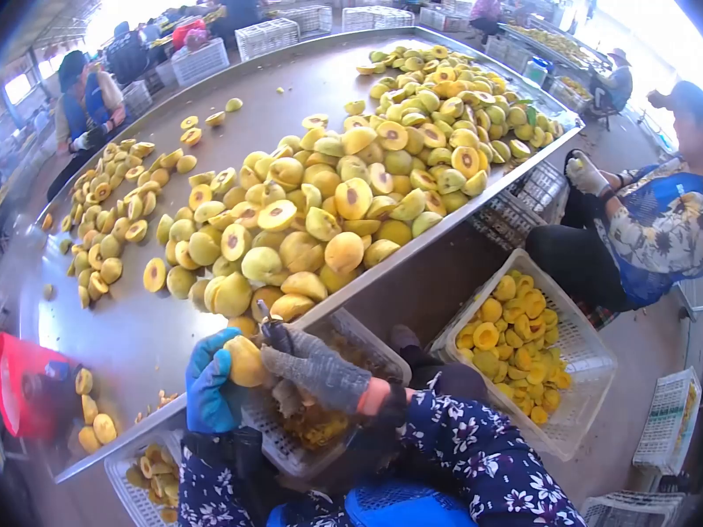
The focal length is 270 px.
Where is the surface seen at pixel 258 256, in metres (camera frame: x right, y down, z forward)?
(-0.141, -0.012, 0.393)

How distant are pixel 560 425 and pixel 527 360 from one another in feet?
0.98

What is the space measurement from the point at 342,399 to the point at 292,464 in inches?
14.70

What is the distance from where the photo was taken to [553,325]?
0.60 meters

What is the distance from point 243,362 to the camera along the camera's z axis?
25.9cm

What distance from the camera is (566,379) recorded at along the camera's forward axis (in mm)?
641

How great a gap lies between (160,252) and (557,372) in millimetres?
1190

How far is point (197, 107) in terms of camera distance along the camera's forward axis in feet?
2.60

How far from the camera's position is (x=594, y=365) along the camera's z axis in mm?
560

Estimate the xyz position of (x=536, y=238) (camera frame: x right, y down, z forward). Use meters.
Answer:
(0.502, -0.072, 0.606)

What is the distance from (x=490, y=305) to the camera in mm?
601

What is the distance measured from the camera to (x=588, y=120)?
1521mm

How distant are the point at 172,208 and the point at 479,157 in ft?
2.40

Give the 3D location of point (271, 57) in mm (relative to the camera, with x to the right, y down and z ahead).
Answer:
(-362, -916, 895)

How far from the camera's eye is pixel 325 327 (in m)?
0.79

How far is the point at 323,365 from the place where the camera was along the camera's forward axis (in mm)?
272

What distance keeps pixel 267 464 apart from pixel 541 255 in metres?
0.85

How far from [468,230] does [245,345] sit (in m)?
0.93
